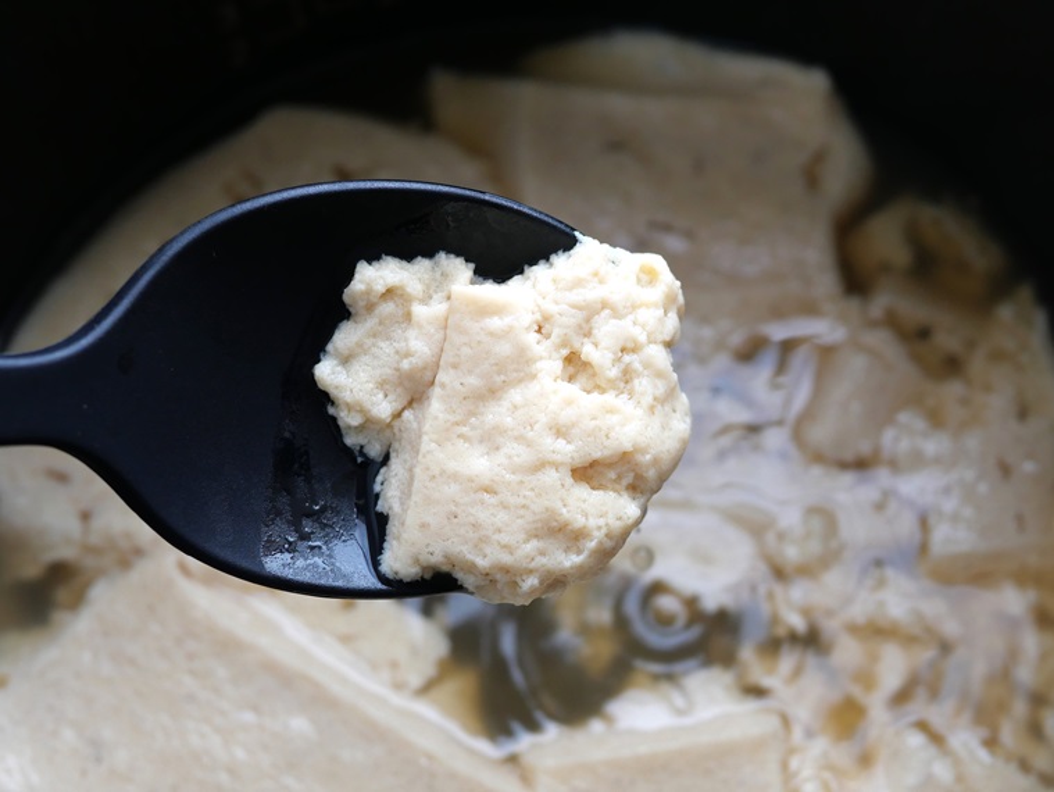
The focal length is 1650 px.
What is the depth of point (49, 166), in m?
0.355
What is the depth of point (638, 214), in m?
0.369
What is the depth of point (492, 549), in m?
0.267
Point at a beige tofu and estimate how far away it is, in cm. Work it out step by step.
Position in the image: (676, 175)
Endpoints: (435, 113), (843, 213)
Size in the image = sqrt((843 - 435)^2 + (213 - 113)^2) = 420 px
True size ≈ 9.5 cm
Distance = focal length * true size / size in the image = 1650 * 9.5 / 420 = 37.3 cm
